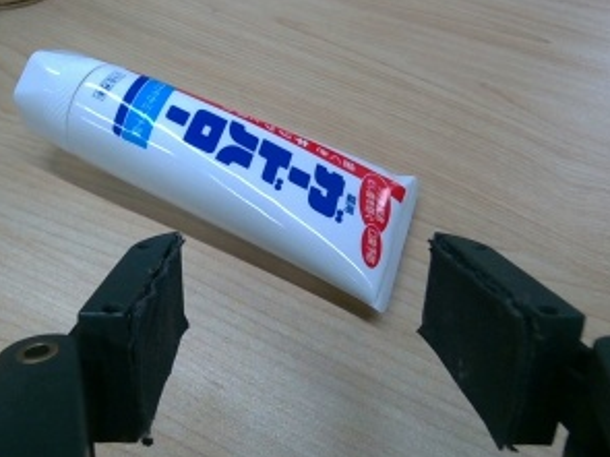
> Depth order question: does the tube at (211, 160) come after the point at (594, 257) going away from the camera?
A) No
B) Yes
A
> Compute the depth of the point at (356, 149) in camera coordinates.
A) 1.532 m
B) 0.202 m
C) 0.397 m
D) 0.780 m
B
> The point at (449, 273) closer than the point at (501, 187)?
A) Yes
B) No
A
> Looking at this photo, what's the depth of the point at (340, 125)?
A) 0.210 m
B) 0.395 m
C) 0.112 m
A
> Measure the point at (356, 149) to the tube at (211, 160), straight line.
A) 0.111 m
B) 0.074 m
B
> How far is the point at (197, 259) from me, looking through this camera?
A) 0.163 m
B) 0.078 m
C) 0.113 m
A
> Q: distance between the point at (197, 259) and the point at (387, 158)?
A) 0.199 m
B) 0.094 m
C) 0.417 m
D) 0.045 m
B
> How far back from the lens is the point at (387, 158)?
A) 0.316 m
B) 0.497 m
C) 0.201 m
C
